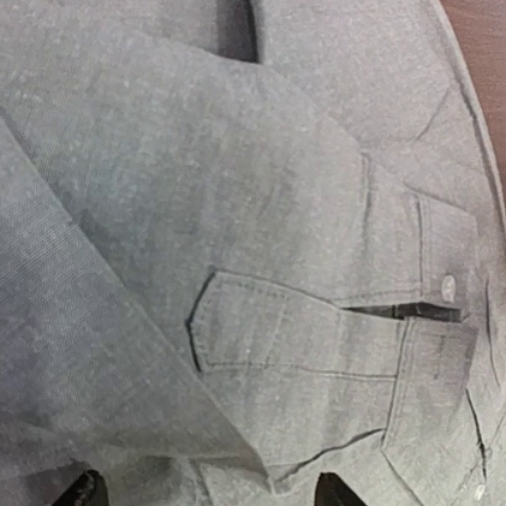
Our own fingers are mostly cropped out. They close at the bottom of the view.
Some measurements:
<question>Which way is the cloth at column 108, row 239 from the gripper, left or right?</question>
<answer>left</answer>
<question>What distance is the button at column 448, row 284 from the robot's fingertips in millimetres? A rough figure will do. Leave out the unit.</question>
<answer>138</answer>
